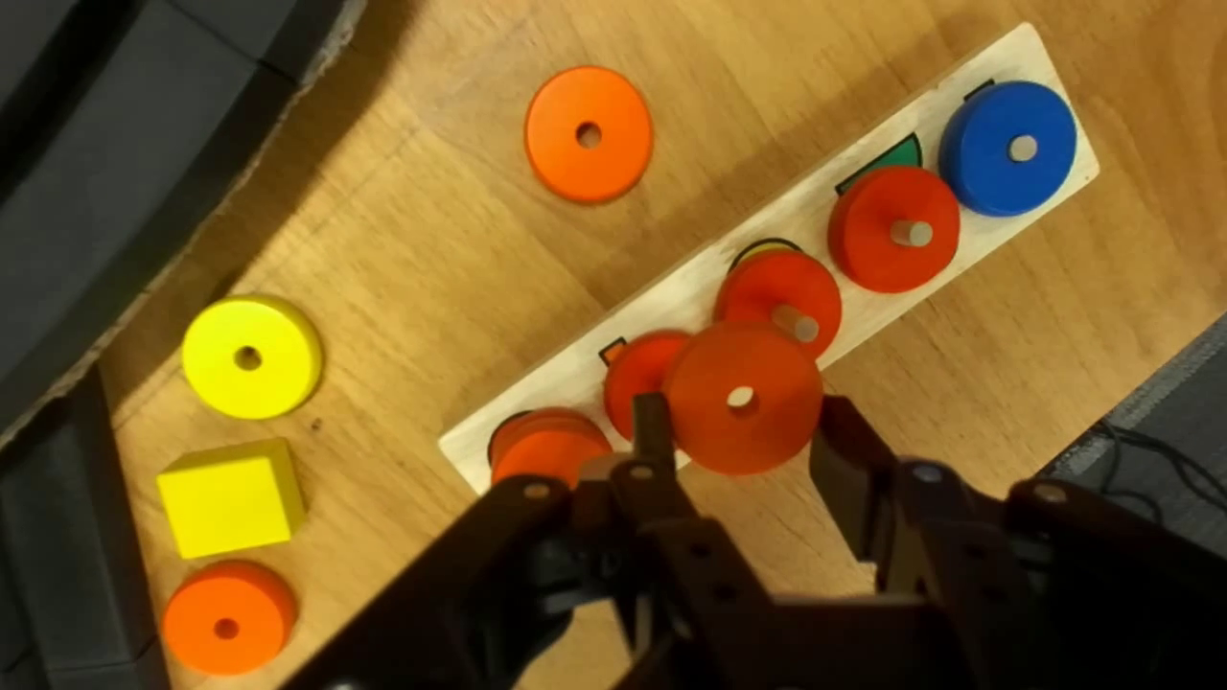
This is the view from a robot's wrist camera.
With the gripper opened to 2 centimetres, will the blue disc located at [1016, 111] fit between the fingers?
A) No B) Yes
A
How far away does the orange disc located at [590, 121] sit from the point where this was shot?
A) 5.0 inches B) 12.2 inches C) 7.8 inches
C
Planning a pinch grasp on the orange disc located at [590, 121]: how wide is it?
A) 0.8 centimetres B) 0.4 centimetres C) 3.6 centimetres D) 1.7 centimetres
C
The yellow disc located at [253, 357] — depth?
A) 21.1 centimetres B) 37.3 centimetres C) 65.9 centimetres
A
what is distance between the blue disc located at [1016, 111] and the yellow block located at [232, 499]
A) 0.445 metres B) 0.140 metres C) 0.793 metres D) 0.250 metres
D
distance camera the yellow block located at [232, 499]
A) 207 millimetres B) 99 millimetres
A
